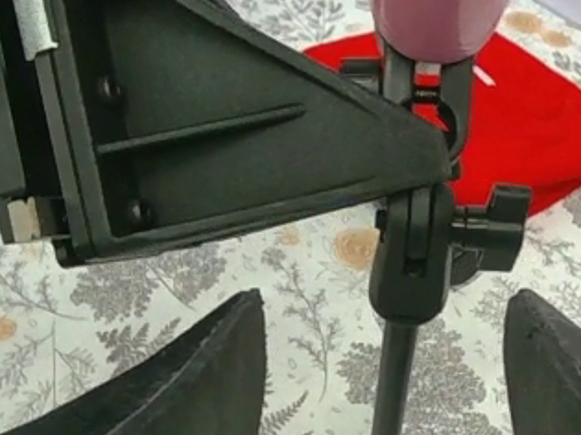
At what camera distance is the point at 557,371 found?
0.327 ft

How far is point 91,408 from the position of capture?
9.4 centimetres

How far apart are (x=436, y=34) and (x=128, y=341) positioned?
0.416m

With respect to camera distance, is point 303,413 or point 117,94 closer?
point 117,94

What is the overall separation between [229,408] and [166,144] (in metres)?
0.088

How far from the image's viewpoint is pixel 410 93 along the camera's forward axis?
18.7 cm

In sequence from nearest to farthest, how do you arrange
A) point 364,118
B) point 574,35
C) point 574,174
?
point 364,118 < point 574,174 < point 574,35

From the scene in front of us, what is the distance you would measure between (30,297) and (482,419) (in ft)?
1.027

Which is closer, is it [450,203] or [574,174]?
[450,203]

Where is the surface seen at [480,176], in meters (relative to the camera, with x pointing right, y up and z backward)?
(0.144, 0.031, -0.590)

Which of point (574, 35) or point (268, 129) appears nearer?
point (268, 129)

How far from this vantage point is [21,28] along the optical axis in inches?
7.69

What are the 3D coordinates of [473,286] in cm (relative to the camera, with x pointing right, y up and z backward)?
(13.3, -5.0, -56.6)

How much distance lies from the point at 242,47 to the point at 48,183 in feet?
0.183

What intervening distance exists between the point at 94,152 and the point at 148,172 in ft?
0.050

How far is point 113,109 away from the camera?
0.637 feet

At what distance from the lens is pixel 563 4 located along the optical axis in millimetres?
821

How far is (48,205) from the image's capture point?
0.188 metres

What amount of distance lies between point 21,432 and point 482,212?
0.433ft

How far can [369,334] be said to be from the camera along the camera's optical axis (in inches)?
21.18

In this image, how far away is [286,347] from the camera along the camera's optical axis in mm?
532

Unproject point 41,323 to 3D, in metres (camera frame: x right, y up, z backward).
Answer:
(-0.162, -0.070, -0.550)

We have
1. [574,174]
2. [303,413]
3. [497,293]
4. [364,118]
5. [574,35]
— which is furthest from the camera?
[574,35]
